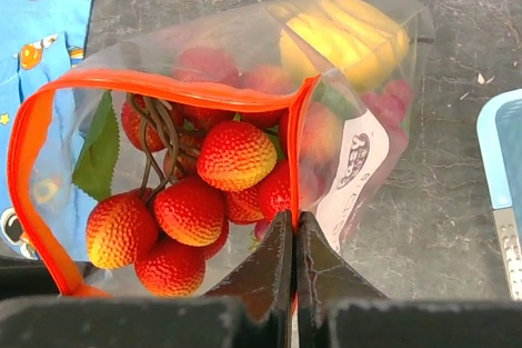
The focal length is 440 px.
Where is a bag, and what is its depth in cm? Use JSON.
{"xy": [210, 125], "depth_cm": 22.6}
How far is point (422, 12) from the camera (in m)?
0.344
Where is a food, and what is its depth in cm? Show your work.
Position in the image: (238, 155)
Edge pixels: (218, 188), (254, 127)
Span in pixels = sqrt((254 - 218)^2 + (188 - 127)^2) = 71 px
Real span: about 3.5 cm
Depth = focal length * real span / span in pixels = 440 * 3.5 / 71 = 21.7 cm
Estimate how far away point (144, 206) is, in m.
0.223
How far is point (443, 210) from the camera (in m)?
0.338
